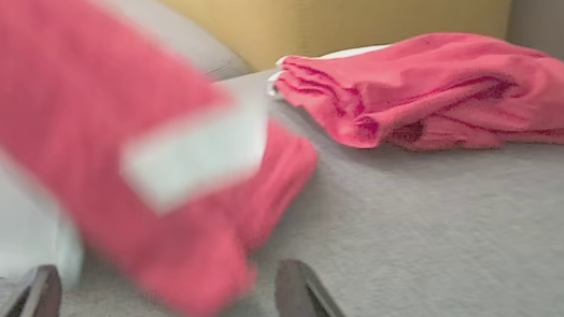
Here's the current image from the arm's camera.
<question>depth of the spot at pixel x=422, y=154</question>
<answer>Around 33.5 cm.</answer>
<question>does the spot at pixel x=552, y=73 sit closer to the lens than the spot at pixel x=37, y=239 does
Yes or no?</question>
<answer>No.</answer>
<question>Where along the depth axis is the spot at pixel x=368, y=305, counting from the camera?</question>
<answer>That's 23.1 cm.</answer>
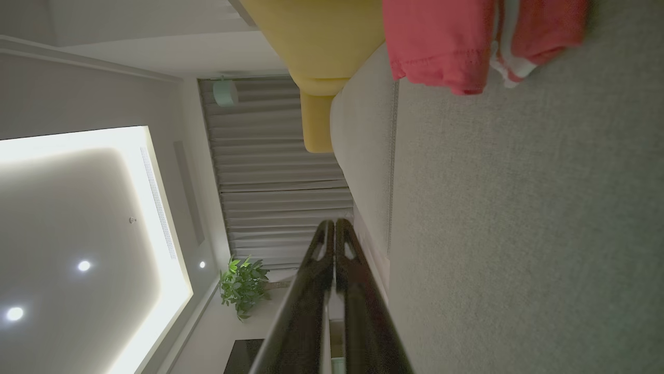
<question>depth of the spot at pixel x=170, y=317</question>
<answer>Around 309.2 cm.</answer>
<question>does the garment seen at x=445, y=41 sit closer to the lens than the spot at pixel x=99, y=164 does
Yes or no?</question>
<answer>Yes.</answer>
<question>Where along the depth axis is the spot at pixel x=250, y=327, counting from the camera?</question>
<answer>That's 318.5 cm.</answer>
